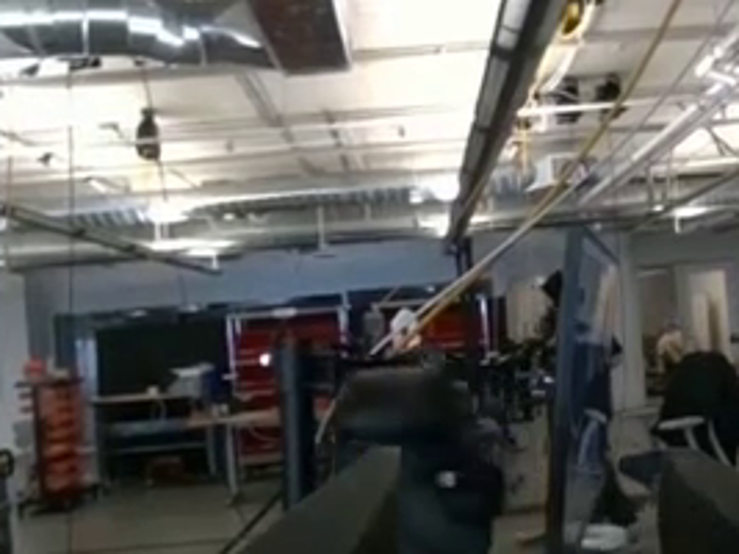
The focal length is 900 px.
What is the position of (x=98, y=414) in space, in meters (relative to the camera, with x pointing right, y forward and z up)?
(-1.714, 5.851, -0.882)

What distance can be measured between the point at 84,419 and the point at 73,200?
4.588ft

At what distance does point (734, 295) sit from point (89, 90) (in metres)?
3.981

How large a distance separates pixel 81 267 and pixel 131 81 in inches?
56.07

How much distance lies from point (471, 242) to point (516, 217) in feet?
1.087

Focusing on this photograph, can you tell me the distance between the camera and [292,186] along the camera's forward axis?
5941 millimetres

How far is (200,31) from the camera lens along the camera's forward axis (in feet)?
13.104

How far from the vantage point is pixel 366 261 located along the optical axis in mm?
5887

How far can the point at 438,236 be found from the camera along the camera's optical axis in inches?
231.03

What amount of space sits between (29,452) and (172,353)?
105.9cm

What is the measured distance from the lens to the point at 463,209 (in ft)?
18.245

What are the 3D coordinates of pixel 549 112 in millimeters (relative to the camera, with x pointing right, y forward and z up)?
(1143, 5642, 1033)

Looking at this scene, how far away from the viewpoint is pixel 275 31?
3913mm

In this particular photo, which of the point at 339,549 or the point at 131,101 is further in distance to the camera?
the point at 131,101

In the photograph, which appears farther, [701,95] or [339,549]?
[701,95]

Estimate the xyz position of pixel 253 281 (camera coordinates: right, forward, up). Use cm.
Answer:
(-74.1, 595.2, -3.6)

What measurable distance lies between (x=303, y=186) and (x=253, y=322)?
935 millimetres

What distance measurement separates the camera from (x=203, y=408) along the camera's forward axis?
230.03 inches

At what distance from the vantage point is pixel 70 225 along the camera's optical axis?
5.949 metres

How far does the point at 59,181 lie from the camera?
6021 mm
